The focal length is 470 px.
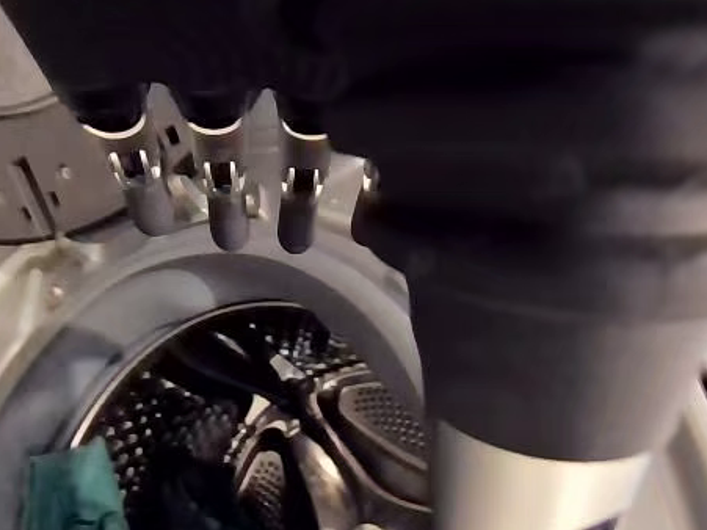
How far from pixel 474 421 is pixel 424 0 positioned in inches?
2.12

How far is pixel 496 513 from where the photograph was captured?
7.2 cm

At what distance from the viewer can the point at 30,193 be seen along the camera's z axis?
0.303 m

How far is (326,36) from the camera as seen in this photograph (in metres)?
0.064

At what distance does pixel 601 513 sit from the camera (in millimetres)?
69

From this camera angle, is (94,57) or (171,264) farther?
(171,264)

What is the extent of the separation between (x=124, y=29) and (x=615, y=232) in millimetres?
74

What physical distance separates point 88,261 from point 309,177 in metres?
0.246

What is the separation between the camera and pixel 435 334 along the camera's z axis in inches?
2.74

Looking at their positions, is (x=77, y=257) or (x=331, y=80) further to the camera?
(x=77, y=257)

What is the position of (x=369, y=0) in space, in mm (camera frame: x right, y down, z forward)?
(2, -30, 58)

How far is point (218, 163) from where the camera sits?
14.9cm

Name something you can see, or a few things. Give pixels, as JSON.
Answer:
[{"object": "teal garment", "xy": [79, 518]}]

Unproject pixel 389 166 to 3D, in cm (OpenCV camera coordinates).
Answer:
(0.5, -1.3, 6.6)

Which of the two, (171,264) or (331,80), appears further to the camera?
(171,264)

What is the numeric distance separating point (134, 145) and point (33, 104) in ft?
0.732

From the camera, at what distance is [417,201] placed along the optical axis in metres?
0.065

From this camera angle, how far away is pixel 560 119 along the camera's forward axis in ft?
0.169
